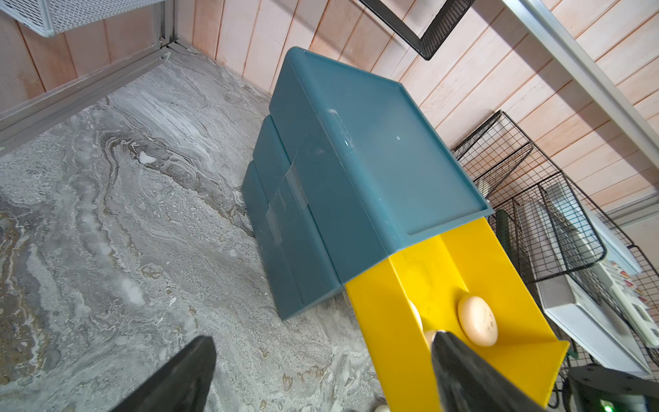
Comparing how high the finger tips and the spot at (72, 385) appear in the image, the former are higher.
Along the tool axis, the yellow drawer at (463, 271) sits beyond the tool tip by 6 inches.
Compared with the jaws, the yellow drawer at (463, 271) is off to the right.
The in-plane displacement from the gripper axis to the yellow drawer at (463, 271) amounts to 7 inches to the right and 4 inches down.
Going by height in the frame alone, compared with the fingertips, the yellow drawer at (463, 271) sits higher.
